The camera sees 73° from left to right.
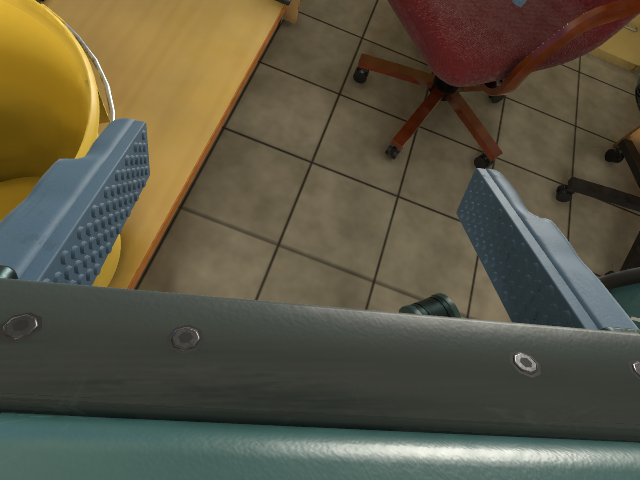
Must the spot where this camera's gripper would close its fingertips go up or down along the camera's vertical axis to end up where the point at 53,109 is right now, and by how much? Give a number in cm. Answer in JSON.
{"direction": "up", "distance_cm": 11.0}

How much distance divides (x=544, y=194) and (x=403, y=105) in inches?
25.88

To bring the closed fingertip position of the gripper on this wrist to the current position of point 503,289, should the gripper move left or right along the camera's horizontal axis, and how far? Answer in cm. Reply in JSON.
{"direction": "right", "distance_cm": 5.6}

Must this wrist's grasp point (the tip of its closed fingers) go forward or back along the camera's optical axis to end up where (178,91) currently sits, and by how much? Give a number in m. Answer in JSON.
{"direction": "forward", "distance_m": 0.500}

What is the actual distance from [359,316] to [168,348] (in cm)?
2.8

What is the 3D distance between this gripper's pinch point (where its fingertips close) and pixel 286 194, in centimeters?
133.6

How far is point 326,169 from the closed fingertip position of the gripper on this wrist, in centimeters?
141.5

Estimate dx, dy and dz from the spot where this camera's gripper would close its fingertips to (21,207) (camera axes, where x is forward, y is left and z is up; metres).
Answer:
(-0.057, 0.063, -0.017)

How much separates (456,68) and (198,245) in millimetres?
895

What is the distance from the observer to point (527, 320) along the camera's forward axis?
114 millimetres

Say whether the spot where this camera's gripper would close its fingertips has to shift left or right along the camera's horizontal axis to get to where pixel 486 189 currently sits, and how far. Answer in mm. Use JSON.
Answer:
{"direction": "right", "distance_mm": 57}

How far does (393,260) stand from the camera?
1458mm

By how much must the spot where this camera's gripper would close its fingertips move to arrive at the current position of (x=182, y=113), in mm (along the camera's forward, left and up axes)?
(486, 200, 162)

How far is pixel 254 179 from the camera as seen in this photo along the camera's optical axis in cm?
147.4

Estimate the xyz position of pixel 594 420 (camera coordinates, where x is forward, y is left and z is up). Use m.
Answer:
(0.060, -0.038, -0.025)

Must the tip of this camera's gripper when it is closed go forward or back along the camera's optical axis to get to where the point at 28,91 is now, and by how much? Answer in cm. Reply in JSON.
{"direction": "forward", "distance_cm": 28.2}

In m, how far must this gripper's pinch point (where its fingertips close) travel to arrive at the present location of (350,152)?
1.482

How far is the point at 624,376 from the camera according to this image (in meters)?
0.068

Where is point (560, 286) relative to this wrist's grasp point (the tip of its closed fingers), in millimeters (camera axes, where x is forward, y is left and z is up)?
(-45, -60, -35)

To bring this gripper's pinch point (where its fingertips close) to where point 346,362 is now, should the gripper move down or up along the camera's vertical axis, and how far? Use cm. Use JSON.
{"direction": "down", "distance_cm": 4.1}
